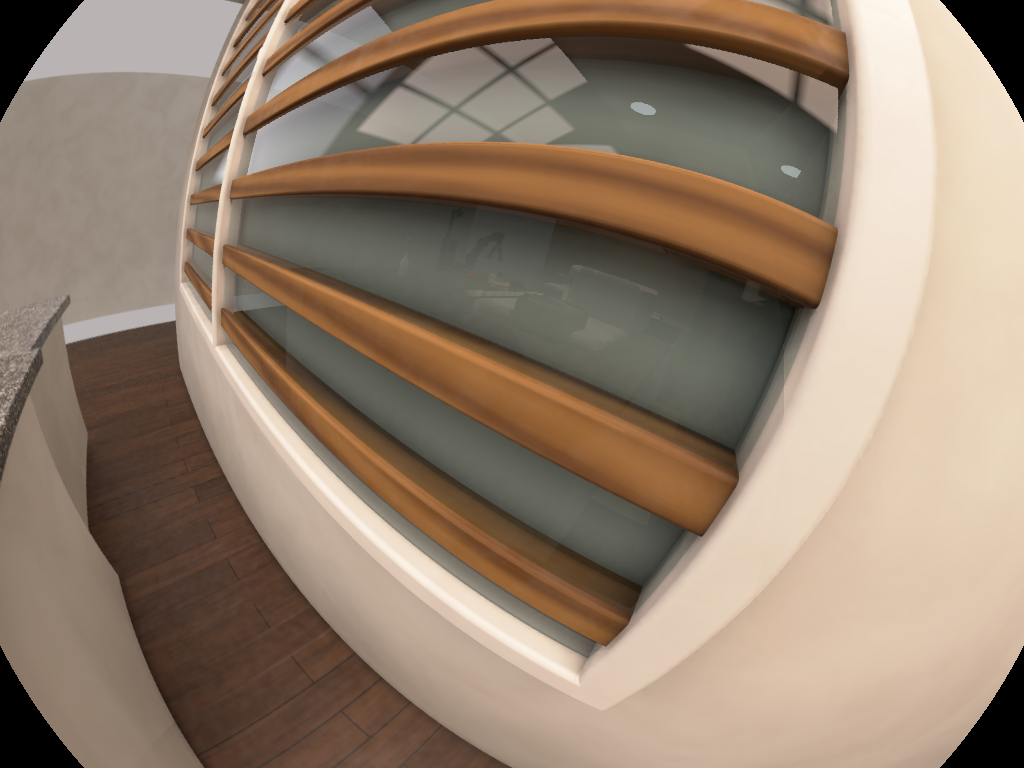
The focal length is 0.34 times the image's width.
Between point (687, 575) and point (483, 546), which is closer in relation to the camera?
point (687, 575)

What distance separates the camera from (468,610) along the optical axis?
313 millimetres

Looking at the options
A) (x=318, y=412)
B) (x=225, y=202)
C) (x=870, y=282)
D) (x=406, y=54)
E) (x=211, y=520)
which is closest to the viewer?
(x=870, y=282)

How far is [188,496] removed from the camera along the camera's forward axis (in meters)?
1.109

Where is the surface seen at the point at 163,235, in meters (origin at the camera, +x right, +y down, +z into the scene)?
(-4.580, -1.952, 2.581)

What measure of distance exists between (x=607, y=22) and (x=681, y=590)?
1.292ft

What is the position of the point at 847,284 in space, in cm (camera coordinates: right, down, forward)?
(16.3, -4.8, 10.7)

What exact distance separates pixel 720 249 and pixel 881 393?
0.119 meters

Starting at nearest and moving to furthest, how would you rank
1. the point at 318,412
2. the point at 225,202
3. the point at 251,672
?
the point at 318,412 → the point at 225,202 → the point at 251,672

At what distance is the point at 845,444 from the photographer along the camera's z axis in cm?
11.9

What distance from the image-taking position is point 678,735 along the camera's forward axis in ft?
0.920

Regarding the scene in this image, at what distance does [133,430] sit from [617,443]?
8.723 feet

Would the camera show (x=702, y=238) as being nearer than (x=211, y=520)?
Yes

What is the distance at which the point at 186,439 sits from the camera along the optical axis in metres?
1.406

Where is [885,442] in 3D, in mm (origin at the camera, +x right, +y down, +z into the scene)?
(274, 43, 145)

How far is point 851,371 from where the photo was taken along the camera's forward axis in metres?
0.113

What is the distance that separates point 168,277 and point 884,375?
5782mm

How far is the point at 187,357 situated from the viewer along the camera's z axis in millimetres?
1518

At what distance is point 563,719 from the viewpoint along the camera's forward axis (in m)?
0.390

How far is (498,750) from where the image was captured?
1.907 ft

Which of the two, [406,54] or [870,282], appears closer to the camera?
[870,282]

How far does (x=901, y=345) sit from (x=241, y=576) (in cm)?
171.3

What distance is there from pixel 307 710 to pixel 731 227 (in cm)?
141.5
